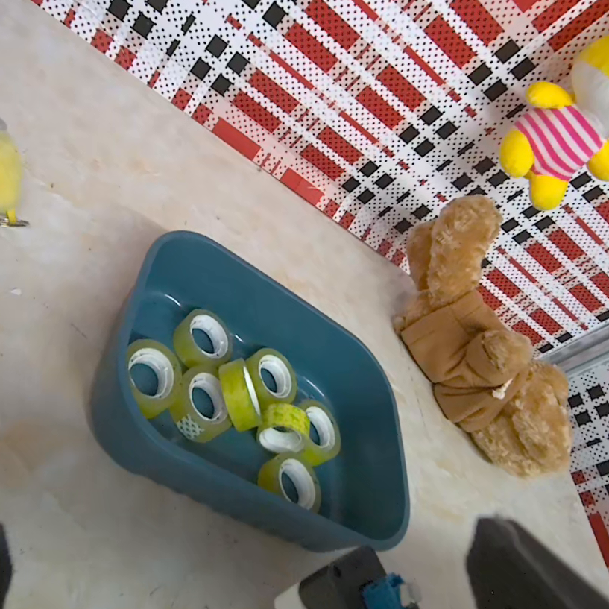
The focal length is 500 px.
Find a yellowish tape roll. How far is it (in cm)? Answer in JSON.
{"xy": [147, 353], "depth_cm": 35.8}
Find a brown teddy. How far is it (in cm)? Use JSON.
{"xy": [500, 393], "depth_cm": 53.8}
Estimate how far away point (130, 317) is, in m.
0.298
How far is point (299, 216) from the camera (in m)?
0.642
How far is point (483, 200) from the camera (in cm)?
56.5
